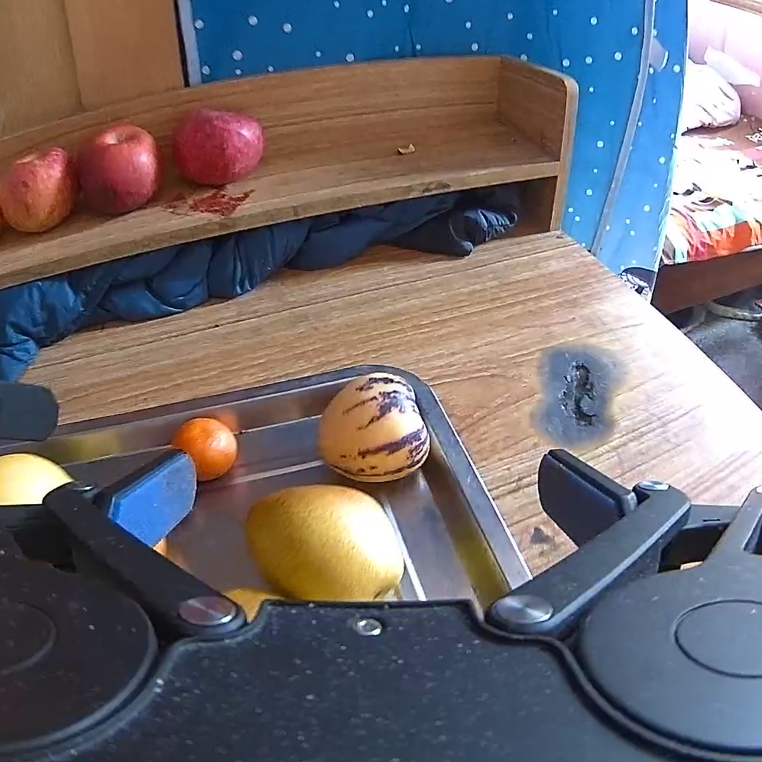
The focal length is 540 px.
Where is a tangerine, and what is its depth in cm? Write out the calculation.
Pixel: (205, 447)
Opposite edges: (189, 420), (227, 472)
Span in pixels = sqrt((227 - 189)^2 + (472 - 420)^2) = 64 px
Physical span: about 3.2 cm
Depth = focal length * physical span / span in pixels = 540 * 3.2 / 64 = 27.0 cm
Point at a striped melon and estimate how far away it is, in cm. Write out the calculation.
Pixel: (375, 429)
Opposite edges: (357, 377), (383, 482)
Span in pixels = sqrt((383 - 357)^2 + (482 - 377)^2) = 108 px
Physical span: about 5.0 cm
Depth = focal length * physical span / span in pixels = 540 * 5.0 / 108 = 25.0 cm
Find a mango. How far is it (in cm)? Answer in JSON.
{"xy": [324, 542], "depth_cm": 18.5}
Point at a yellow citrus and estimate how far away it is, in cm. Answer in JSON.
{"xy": [17, 477], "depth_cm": 19.9}
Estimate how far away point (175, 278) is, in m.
0.374
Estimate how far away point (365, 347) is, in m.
0.345
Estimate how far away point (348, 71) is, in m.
0.425
